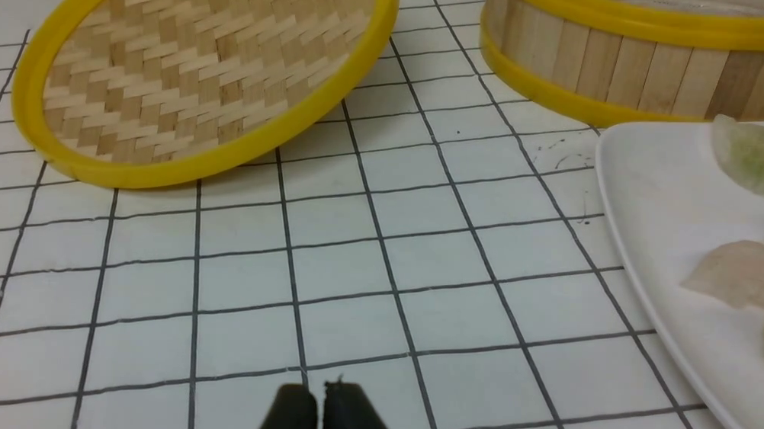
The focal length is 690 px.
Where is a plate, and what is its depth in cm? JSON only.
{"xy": [682, 211], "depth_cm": 34.6}
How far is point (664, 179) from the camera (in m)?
0.360
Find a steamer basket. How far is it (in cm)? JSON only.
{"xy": [181, 72], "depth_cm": 43.2}
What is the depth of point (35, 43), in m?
0.442
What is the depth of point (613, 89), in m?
0.403
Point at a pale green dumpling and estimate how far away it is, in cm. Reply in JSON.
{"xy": [749, 146], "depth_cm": 35.5}
